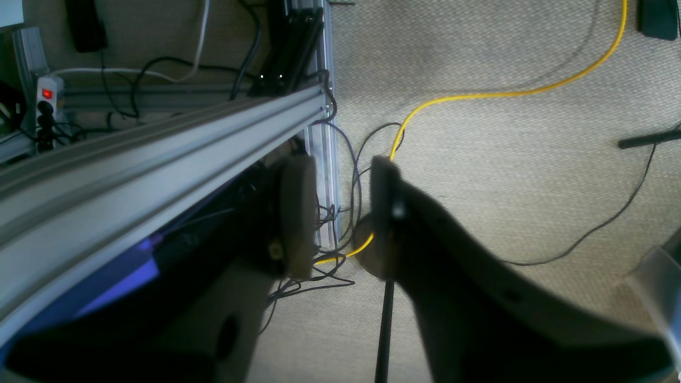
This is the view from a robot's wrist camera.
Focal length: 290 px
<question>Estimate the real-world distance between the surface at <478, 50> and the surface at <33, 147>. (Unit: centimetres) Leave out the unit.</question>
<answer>103.0</answer>
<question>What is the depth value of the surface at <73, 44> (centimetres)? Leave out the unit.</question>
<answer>68.4</answer>
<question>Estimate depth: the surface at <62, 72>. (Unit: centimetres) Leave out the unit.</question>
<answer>71.3</answer>
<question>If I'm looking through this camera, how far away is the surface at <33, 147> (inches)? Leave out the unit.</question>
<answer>26.6</answer>
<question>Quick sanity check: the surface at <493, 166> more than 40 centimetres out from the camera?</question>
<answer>Yes</answer>
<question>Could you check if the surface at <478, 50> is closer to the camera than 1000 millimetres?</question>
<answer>Yes</answer>
